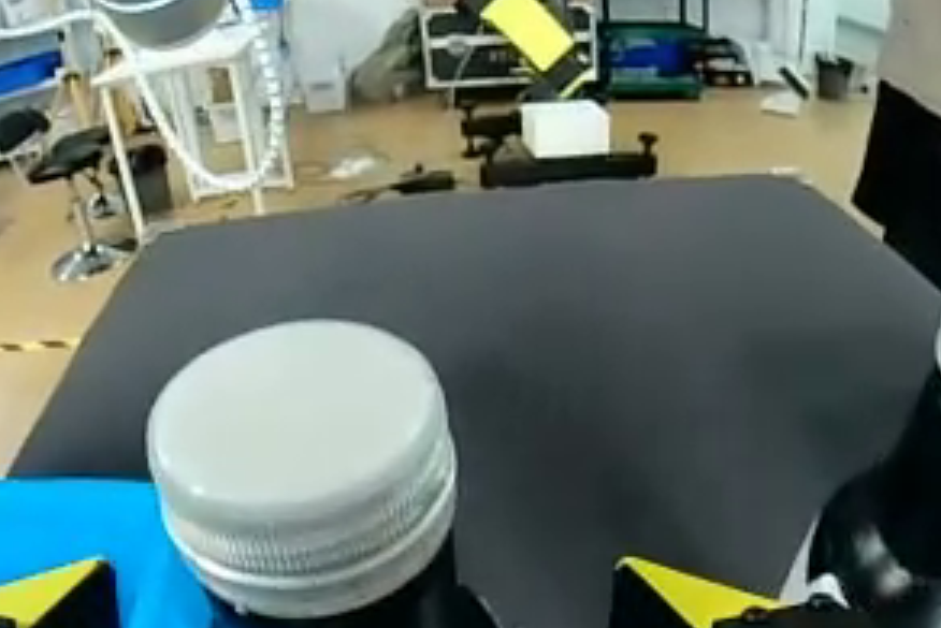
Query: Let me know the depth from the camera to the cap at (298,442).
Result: Approximately 80 mm.
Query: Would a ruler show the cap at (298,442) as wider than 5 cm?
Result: No
